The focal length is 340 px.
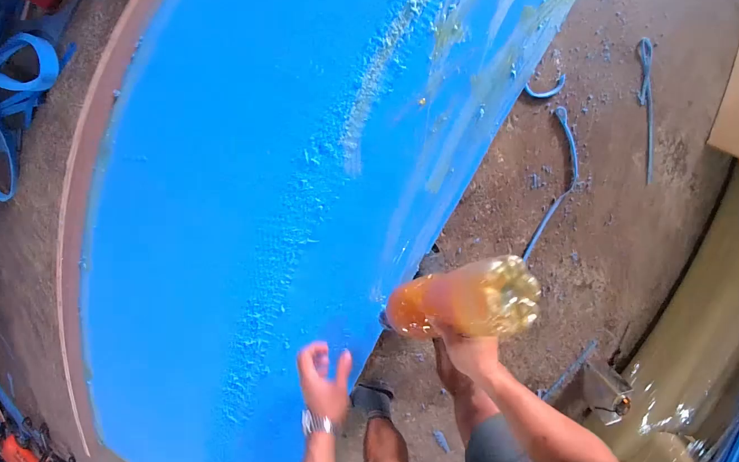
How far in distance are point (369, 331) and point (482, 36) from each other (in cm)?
51.7

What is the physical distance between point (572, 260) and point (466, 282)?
81.5cm

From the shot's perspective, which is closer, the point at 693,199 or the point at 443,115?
the point at 443,115

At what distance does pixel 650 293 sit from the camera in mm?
986

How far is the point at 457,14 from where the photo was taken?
444 mm

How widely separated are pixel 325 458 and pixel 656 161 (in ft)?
4.24

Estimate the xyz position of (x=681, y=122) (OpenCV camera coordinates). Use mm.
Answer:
(1110, -444, 823)

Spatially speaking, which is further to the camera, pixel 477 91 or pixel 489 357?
pixel 477 91

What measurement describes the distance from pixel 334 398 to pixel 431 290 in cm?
21.0

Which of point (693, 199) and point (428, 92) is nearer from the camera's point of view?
point (428, 92)

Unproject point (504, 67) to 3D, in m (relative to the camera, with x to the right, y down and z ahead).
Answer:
(0.200, -0.264, 0.468)

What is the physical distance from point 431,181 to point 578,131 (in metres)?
0.66

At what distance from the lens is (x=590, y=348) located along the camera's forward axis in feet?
3.43

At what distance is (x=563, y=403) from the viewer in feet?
3.62

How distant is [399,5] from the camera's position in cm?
43.4

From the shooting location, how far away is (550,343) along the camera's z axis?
102.1 cm

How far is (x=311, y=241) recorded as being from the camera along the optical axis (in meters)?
0.53

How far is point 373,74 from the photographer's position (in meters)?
0.46

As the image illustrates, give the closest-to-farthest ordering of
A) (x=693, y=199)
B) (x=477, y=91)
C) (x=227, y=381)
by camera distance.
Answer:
(x=477, y=91) < (x=227, y=381) < (x=693, y=199)

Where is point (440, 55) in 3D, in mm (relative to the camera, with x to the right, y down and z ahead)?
(95, -267, 462)

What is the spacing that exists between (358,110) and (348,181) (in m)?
0.10

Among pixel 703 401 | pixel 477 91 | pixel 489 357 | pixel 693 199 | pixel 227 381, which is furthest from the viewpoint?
pixel 693 199

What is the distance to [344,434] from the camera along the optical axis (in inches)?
42.32
